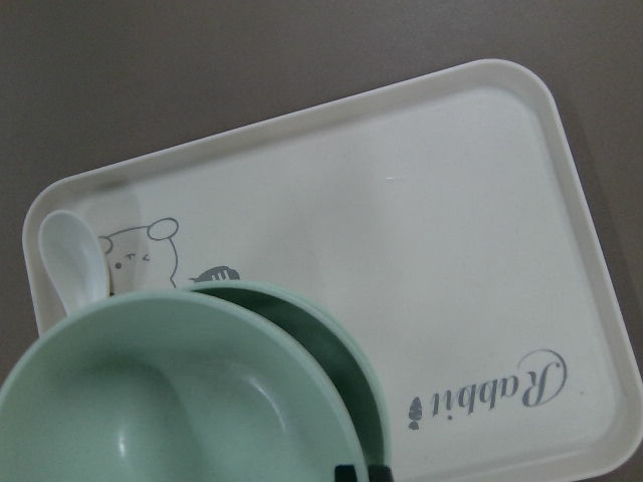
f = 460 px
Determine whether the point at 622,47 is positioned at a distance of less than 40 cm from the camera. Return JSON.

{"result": true}

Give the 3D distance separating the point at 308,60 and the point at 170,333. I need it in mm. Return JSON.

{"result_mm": 176}

